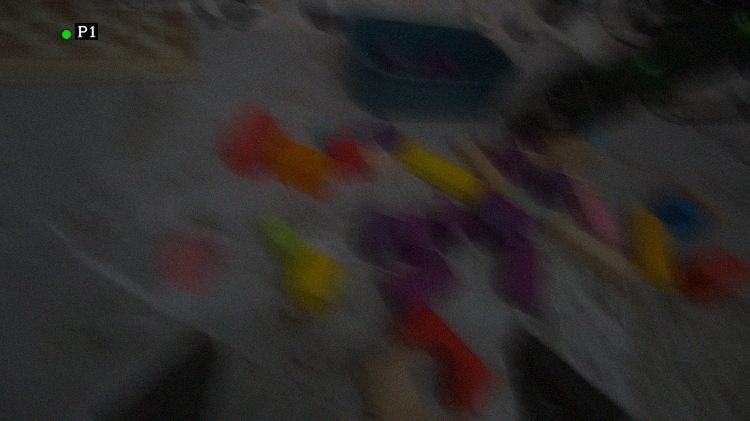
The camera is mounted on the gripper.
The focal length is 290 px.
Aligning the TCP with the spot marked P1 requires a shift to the left.
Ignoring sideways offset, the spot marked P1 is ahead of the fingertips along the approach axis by 28 cm.
